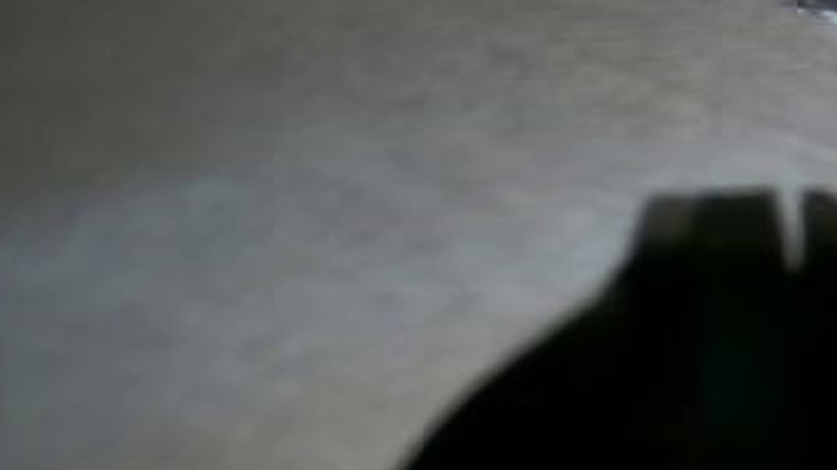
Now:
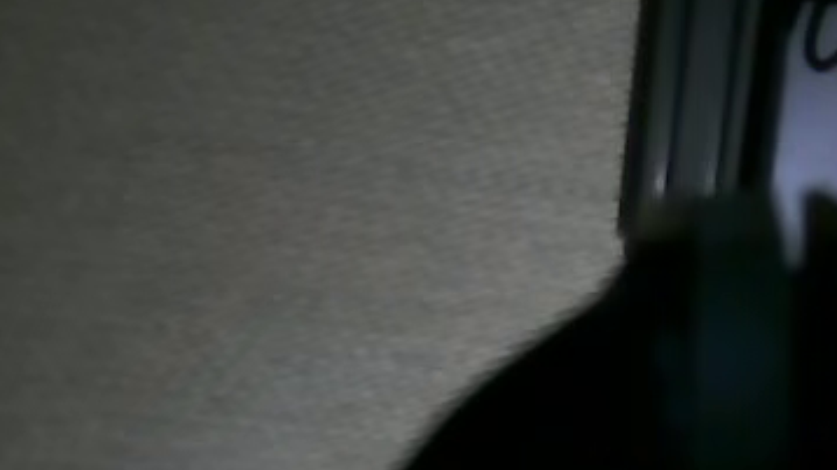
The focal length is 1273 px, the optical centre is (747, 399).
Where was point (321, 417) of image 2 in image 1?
[388, 102]
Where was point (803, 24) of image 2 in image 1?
out of view
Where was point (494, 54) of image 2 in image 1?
out of view
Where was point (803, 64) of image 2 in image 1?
out of view
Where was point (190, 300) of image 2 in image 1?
out of view
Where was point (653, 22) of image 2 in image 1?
out of view
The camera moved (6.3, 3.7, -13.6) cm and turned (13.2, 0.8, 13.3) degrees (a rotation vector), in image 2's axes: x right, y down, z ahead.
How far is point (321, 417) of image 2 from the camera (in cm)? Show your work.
In image 1: (388, 102)
Lens distortion: small
Without the rotation = (388, 102) rotated by (-13.2, -0.8, -13.3) degrees = (352, 488)
Shift in y = 488 - 417 = 71 px
Pixels from centre = 488 - 399 = 89 px
Depth = (focal length * move down - pixels from centre * move ahead) / shift = (1273 * 3.7 - 89 * (-13.6)) / 71 = (4710.1 - (-1210.4)) / 71 = 5920.5 / 71 = 83.4 cm
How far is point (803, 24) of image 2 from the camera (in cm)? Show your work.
In image 1: out of view, so can't triangulate
Depth by eye: about 73.1 cm
